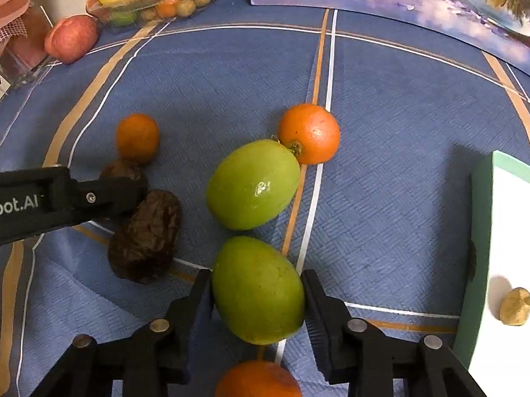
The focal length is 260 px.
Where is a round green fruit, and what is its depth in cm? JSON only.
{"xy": [259, 296], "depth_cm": 9.3}
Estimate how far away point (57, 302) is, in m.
0.14
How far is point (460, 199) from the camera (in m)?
0.13
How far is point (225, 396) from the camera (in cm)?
8.7
